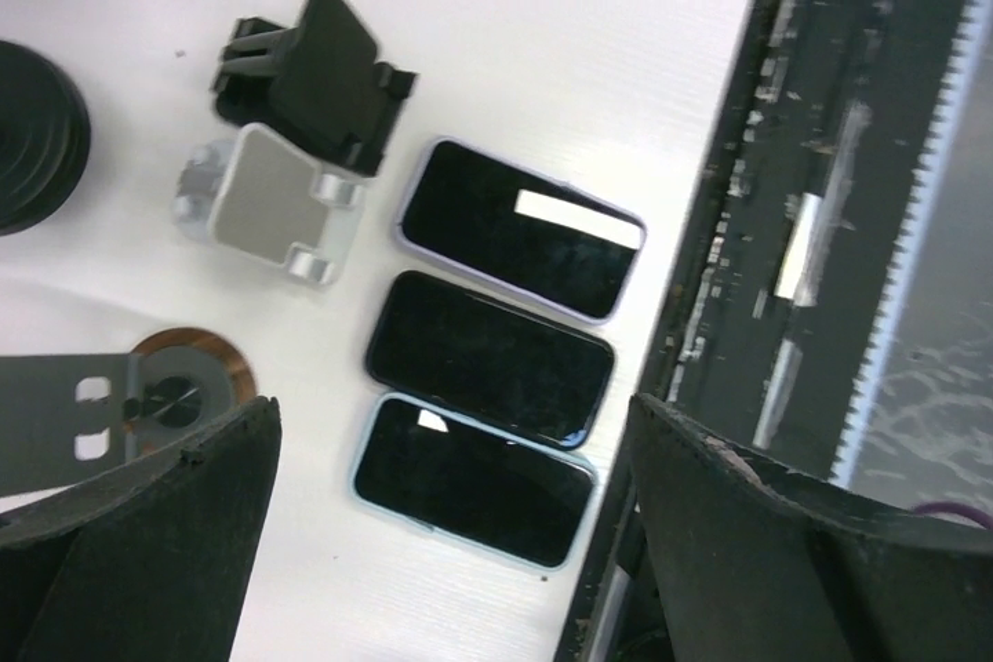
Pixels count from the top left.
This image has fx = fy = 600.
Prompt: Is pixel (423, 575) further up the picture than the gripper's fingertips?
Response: No.

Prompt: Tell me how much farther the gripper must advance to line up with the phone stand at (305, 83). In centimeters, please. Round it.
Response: 21 cm forward.

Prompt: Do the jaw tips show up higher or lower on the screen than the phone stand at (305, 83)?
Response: In the image, the jaw tips appear lower than the phone stand at (305, 83).

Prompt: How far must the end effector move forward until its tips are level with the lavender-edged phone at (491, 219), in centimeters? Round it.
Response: About 21 cm, forward only.

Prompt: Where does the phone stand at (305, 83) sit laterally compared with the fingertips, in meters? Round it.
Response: About 0.07 m to the left.

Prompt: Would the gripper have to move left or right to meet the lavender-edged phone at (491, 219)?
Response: From what I can see, right.

